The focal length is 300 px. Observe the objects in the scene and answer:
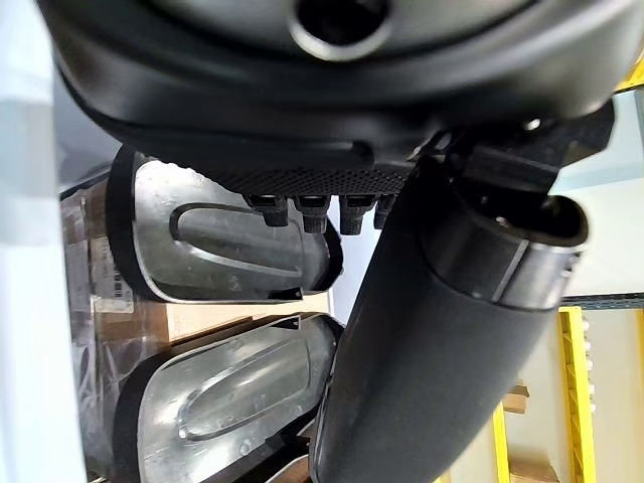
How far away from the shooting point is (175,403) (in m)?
0.212

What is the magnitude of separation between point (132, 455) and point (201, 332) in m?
0.087

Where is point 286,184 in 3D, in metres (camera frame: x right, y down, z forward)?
(-0.014, -0.020, 0.086)

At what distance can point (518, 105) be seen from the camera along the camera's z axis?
4.4cm

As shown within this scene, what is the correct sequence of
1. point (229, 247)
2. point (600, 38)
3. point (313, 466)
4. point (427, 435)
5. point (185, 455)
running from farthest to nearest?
point (229, 247)
point (185, 455)
point (313, 466)
point (427, 435)
point (600, 38)

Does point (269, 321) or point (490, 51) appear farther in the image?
point (269, 321)

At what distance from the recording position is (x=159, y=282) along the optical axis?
0.722ft

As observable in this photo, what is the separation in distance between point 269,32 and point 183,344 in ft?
0.777

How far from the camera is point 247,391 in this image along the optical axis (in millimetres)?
259

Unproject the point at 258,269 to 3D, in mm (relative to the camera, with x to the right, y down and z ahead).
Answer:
(-75, 14, 290)

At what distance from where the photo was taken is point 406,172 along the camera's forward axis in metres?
0.067

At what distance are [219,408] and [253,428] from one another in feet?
0.139

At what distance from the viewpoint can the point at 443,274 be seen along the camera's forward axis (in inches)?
1.85

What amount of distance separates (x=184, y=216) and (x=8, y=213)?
0.143 meters

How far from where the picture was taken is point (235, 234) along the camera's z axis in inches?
10.73

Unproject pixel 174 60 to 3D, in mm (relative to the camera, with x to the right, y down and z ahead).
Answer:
(-22, -26, 41)

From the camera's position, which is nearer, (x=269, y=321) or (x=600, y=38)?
(x=600, y=38)

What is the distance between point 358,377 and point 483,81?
0.177 ft

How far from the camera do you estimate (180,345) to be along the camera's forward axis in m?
0.228

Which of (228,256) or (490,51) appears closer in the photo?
(490,51)

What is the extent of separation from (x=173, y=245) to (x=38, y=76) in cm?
14.0

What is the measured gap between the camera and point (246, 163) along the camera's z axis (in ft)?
0.198

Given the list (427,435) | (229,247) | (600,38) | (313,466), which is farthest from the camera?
(229,247)
